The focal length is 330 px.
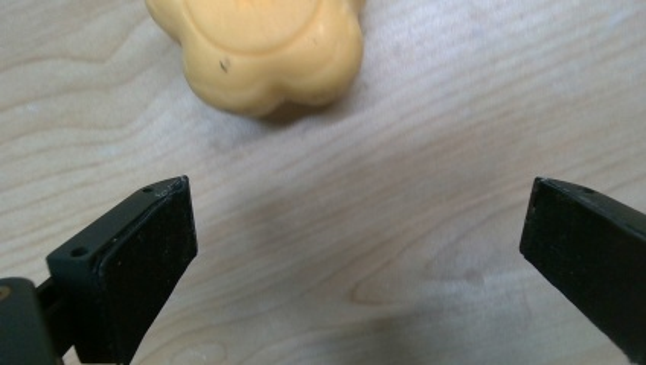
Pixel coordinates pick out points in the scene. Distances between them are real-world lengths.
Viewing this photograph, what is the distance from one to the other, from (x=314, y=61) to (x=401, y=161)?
49 millimetres

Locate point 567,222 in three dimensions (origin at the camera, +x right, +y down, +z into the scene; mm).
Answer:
(55, 9, 74)

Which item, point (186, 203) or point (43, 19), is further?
point (43, 19)

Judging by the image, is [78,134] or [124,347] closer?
[124,347]

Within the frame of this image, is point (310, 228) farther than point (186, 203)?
Yes

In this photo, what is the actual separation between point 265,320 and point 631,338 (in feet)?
0.352

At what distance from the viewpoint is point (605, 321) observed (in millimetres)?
67

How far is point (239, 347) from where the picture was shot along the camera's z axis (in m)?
0.131

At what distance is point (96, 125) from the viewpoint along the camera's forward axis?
0.127m

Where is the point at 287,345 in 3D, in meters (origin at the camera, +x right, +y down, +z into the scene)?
(-0.014, 0.064, 0.129)

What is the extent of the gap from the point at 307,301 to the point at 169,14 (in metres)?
0.106

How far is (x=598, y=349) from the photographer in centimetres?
12.1

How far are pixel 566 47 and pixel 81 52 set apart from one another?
173 millimetres

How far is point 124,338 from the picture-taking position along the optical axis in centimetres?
6.1

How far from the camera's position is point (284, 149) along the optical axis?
0.120 metres

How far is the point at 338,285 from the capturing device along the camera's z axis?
0.125 metres

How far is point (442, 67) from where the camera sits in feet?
0.369
